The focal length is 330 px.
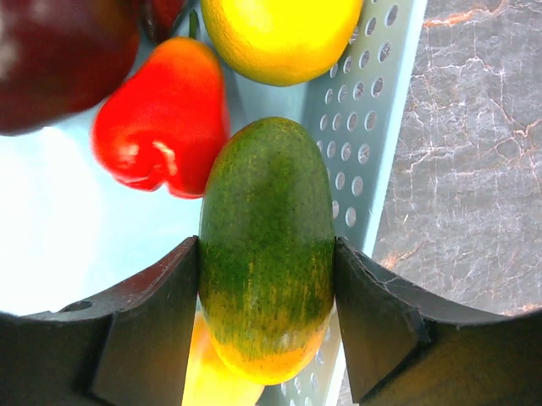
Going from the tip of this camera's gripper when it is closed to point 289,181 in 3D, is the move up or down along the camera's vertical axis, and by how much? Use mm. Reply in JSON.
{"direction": "up", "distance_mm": 25}

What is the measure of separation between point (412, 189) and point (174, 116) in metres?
0.180

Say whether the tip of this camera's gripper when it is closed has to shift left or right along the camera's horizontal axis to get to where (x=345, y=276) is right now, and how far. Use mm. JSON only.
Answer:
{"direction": "right", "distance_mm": 29}

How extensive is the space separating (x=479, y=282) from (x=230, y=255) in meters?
0.252

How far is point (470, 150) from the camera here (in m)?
0.248

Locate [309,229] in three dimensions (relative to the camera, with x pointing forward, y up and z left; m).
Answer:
(0.122, -0.009, -0.014)

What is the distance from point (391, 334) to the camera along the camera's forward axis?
0.251 ft

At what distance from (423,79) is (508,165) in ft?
0.345

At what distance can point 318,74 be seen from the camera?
6.47 inches

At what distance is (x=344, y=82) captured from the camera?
17.1 centimetres

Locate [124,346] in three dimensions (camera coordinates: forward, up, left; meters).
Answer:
(0.068, -0.030, 0.030)

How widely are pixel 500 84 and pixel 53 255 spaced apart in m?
0.323

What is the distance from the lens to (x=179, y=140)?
0.143 metres

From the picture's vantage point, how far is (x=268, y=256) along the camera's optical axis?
4.57 inches

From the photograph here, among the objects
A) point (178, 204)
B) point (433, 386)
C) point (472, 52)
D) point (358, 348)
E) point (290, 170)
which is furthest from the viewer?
point (472, 52)

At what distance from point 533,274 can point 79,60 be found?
369 mm

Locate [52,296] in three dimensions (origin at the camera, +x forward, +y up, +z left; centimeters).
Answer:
(19.3, -5.4, 12.9)

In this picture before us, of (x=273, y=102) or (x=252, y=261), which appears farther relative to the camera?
(x=273, y=102)

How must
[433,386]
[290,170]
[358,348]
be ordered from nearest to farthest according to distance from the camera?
[433,386] < [358,348] < [290,170]

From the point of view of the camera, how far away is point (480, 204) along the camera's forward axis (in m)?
0.260

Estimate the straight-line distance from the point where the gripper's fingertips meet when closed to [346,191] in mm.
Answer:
47

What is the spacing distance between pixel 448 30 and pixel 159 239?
0.237m

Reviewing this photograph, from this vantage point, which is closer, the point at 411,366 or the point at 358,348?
the point at 411,366

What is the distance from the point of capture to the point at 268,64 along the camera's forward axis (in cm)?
15.1

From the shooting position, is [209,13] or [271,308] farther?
[209,13]

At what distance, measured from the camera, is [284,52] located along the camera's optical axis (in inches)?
5.77

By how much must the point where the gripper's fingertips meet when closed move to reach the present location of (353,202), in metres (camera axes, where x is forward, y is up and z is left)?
(0.007, 0.018, -0.041)
